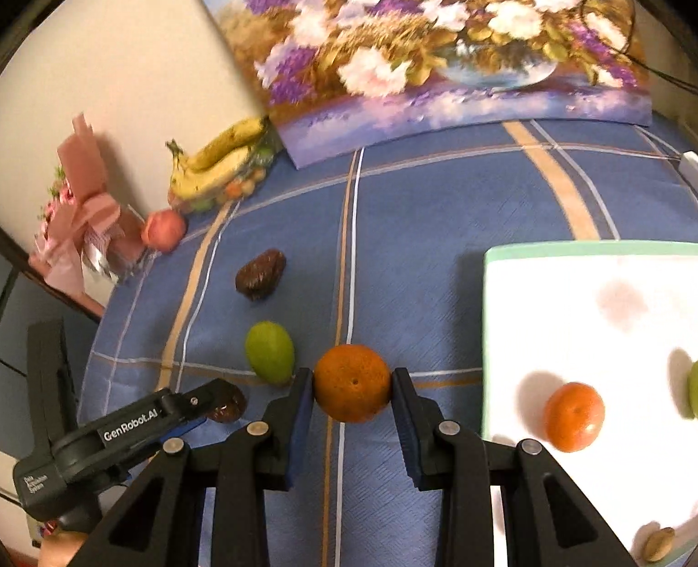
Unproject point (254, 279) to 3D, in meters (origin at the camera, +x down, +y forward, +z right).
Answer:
(-0.004, 0.243, -0.085)

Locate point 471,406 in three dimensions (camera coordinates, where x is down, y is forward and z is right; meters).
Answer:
(0.072, 0.144, 0.074)

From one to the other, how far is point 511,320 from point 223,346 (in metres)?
0.247

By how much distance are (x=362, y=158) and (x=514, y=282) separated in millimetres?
236

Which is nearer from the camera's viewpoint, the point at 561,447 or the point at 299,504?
the point at 561,447

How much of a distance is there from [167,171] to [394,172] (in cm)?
45.9

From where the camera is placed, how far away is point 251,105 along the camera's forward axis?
36.6 cm

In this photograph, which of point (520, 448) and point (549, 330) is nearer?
point (520, 448)

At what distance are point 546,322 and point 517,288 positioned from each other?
3.2 centimetres

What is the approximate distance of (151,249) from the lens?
466 millimetres

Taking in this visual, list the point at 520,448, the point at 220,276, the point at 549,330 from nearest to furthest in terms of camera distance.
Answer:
the point at 520,448, the point at 549,330, the point at 220,276

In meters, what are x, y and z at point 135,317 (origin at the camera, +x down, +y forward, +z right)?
(0.050, 0.370, -0.361)

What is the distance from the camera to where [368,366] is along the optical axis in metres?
0.110

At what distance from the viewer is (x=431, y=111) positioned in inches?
11.26

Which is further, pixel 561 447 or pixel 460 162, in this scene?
pixel 460 162

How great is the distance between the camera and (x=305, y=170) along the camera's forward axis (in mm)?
362

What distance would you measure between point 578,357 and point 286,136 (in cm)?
39.4

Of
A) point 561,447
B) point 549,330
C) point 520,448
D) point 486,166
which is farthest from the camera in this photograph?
point 486,166

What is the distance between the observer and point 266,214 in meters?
0.335

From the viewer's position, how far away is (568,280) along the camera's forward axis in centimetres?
15.2

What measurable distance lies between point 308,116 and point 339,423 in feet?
1.131

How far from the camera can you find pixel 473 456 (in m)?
0.059

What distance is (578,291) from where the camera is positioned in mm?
146
